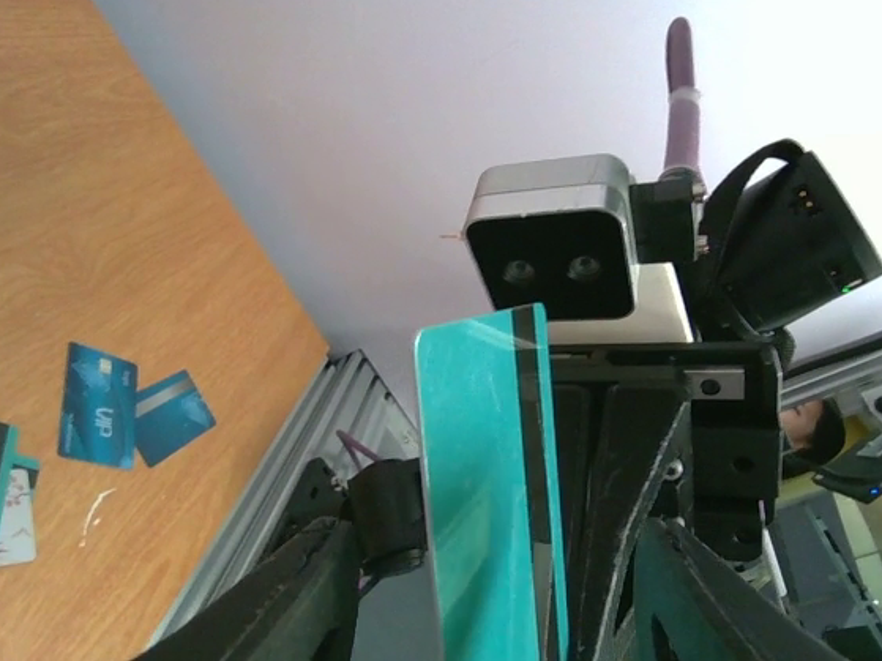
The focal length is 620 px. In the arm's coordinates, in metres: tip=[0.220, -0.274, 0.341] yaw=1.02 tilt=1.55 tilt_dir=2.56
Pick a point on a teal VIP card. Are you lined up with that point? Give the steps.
Teal VIP card: at (485, 387)
Going straight down, the gripper lands at: (496, 550)
Offset right in the picture ≈ -0.020 m
Offset up in the picture ≈ 0.012 m
Picture right, in the arm's axes = (cos(yaw), sin(yaw)) = (cos(1.02), sin(1.02)) = (0.523, 0.852)
Picture up, in the arm's axes = (-sin(yaw), cos(yaw)) = (-0.852, 0.523)
Move = offset right × picture right + offset up × picture up = -0.020 × (0.523, 0.852) + 0.012 × (-0.852, 0.523) = (-0.021, -0.011) m
Goal = tip + move = (0.220, -0.274) + (-0.021, -0.011) = (0.199, -0.285) m
Distance to move = √((-0.021)² + (-0.011)²) = 0.024 m
Lined up (within 0.02 m)? 0.024 ≥ 0.02, so no
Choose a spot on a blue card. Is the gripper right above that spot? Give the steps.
Blue card: at (98, 398)
Going straight down, the gripper lands at: (496, 550)
Offset right in the picture ≈ 0.013 m (measured parallel to the ground, though from here the point appears left of the landing spot)
Offset up in the picture ≈ 0.283 m
Picture right, in the arm's axes = (cos(yaw), sin(yaw)) = (cos(1.02), sin(1.02)) = (0.523, 0.852)
Picture up, in the arm's axes = (-sin(yaw), cos(yaw)) = (-0.852, 0.523)
Move = offset right × picture right + offset up × picture up = 0.013 × (0.523, 0.852) + 0.283 × (-0.852, 0.523) = (-0.234, 0.159) m
Goal = tip + move = (0.220, -0.274) + (-0.234, 0.159) = (-0.014, -0.115) m
Distance to move = √((-0.234)² + 0.159²) = 0.283 m
Lined up (within 0.02 m)? 0.283 ≥ 0.02, so no
